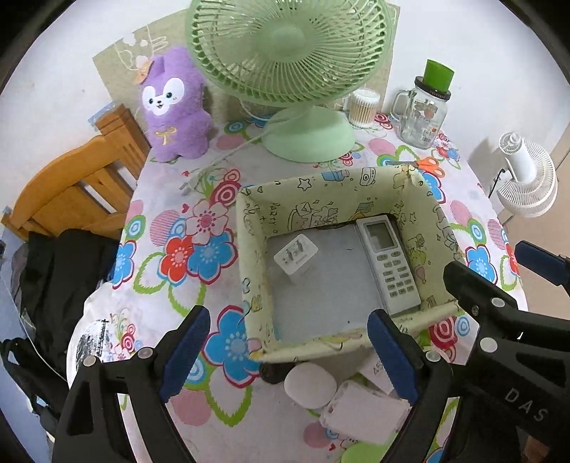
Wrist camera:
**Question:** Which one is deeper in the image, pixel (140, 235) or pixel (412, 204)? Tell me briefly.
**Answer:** Pixel (140, 235) is the farther one.

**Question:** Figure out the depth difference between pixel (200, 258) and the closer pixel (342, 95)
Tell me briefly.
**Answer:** Close to 5.9 centimetres.

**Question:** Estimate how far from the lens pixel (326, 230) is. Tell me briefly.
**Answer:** Depth: 27.3 centimetres.

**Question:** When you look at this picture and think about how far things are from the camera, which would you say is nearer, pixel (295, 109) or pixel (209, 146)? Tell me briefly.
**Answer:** I'd say pixel (295, 109).

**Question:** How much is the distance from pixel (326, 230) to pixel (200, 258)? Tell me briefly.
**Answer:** Close to 17.0 centimetres.

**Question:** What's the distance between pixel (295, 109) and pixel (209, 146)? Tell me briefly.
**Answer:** 18.1 centimetres

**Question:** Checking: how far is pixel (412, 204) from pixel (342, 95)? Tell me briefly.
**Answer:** Around 15.9 centimetres.

